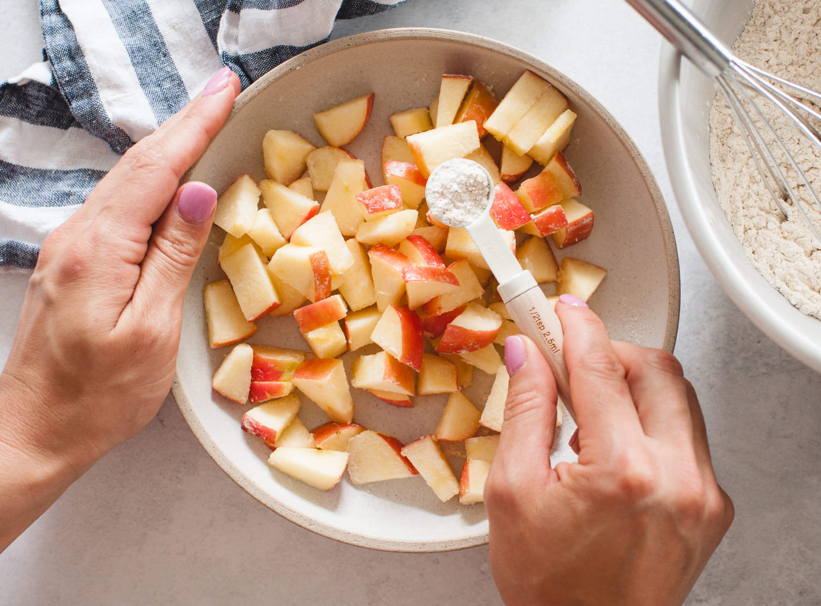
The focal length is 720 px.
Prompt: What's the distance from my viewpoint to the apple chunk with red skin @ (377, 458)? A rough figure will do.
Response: 31 cm.

